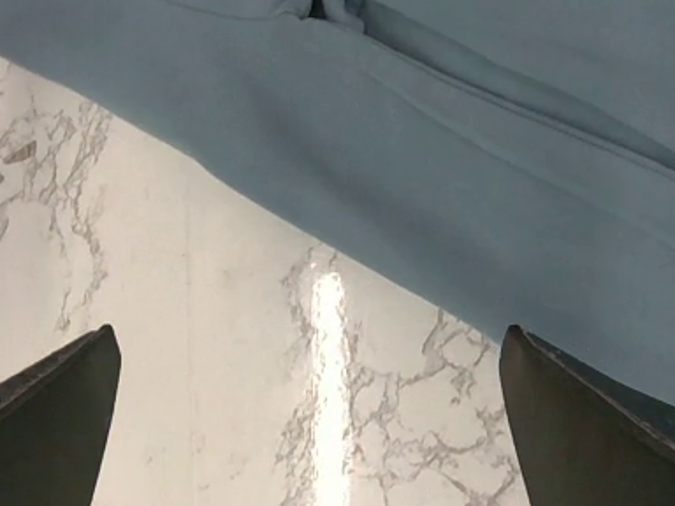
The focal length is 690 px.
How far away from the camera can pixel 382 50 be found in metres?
0.32

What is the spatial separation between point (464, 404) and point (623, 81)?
0.516ft

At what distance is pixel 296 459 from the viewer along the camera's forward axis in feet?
1.12

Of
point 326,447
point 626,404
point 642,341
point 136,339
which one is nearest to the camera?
point 626,404

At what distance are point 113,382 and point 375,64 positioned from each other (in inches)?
8.79

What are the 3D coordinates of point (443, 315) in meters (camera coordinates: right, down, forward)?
(0.049, 0.029, 0.319)

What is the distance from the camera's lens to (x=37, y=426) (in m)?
0.11

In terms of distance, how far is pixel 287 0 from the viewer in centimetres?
34.1

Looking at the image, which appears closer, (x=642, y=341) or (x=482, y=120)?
(x=642, y=341)

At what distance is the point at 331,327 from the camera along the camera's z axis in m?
0.34

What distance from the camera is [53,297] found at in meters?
0.39

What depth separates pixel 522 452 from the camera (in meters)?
0.14

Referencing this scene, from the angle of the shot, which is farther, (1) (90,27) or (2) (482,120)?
(1) (90,27)

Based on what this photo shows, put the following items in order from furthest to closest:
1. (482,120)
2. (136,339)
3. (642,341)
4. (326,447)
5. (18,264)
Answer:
(18,264) → (136,339) → (326,447) → (482,120) → (642,341)

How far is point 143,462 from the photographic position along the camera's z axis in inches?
14.53

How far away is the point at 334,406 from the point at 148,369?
0.11 meters

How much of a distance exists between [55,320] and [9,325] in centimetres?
3.4

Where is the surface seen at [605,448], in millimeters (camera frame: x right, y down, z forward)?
(38, 28, 98)

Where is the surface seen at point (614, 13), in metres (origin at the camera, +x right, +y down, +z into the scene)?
(0.119, -0.103, 0.296)

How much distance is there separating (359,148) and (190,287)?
4.55 inches

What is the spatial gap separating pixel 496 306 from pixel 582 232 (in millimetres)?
49

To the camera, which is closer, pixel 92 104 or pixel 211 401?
pixel 211 401

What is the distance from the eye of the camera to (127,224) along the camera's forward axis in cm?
37.4
